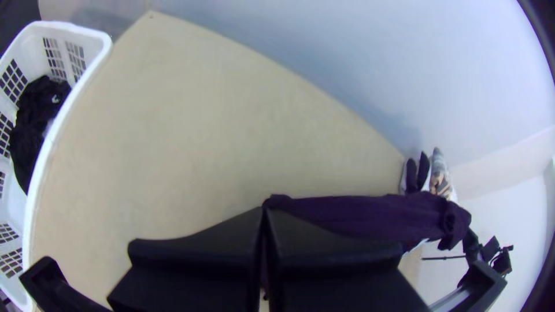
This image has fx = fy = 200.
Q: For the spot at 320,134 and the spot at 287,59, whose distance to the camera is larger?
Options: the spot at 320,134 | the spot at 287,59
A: the spot at 287,59
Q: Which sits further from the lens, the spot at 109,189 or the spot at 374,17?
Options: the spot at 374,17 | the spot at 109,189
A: the spot at 374,17
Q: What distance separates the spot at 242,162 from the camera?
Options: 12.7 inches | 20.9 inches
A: 12.7 inches
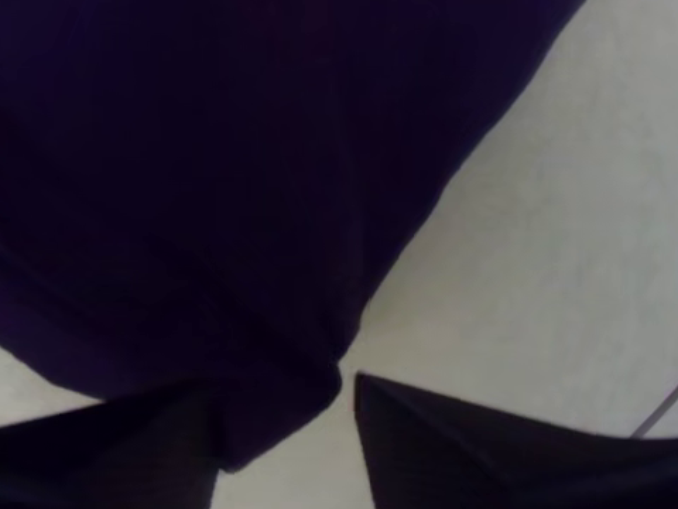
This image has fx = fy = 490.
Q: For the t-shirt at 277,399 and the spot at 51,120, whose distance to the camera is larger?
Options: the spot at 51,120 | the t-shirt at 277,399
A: the t-shirt at 277,399
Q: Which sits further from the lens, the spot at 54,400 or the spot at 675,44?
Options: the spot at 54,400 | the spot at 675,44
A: the spot at 675,44
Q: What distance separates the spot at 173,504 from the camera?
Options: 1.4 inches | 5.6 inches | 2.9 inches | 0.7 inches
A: 2.9 inches
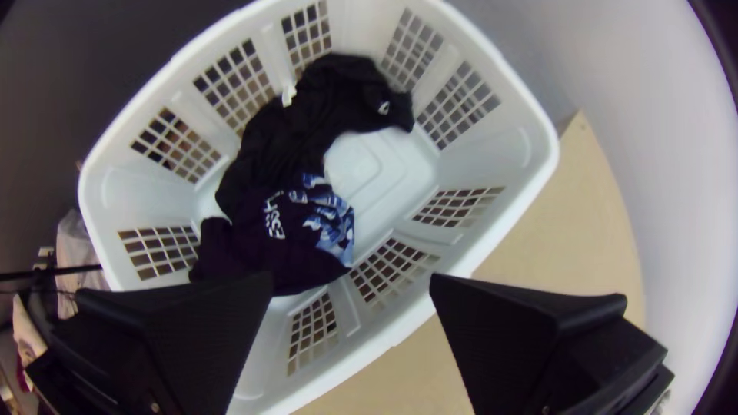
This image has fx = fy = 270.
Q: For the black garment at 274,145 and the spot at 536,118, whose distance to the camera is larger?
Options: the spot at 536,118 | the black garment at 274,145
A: the black garment at 274,145
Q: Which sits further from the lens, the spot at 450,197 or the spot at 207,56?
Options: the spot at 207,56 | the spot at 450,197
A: the spot at 450,197
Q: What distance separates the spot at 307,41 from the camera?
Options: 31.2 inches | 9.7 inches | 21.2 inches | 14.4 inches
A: 14.4 inches
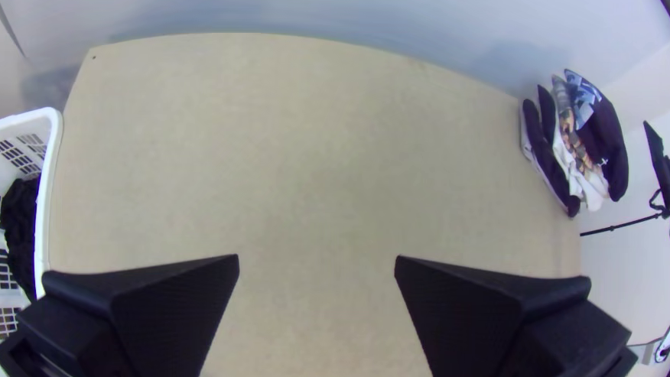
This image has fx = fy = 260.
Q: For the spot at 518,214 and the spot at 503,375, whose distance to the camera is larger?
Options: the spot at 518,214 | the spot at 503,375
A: the spot at 518,214
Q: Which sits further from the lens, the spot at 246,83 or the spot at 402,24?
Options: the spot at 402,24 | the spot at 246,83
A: the spot at 402,24
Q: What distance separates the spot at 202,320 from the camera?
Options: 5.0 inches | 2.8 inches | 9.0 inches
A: 2.8 inches
